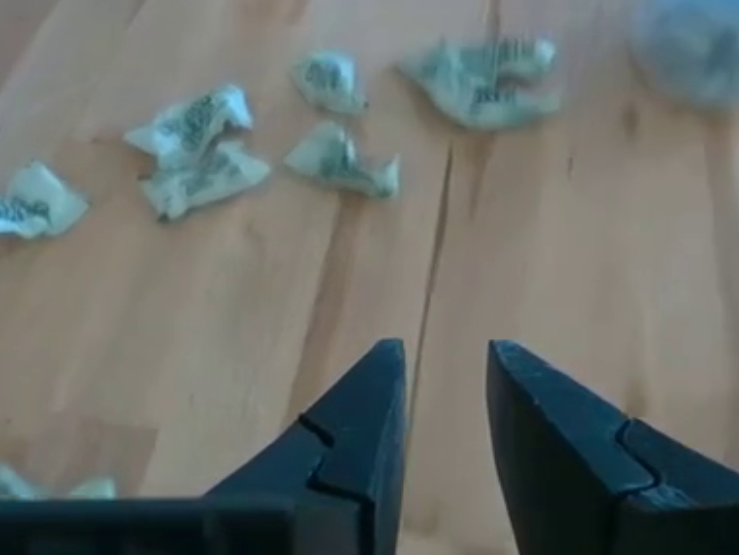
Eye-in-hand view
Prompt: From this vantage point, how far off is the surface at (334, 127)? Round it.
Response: 28 cm from the camera.

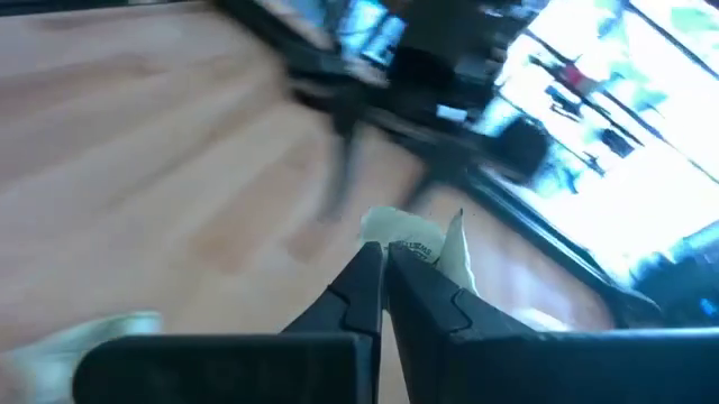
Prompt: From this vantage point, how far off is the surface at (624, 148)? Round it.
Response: 314 cm from the camera.

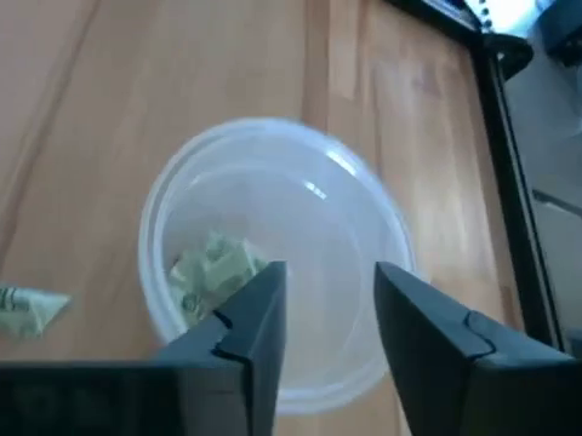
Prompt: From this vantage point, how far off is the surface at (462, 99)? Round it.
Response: 39 cm from the camera.

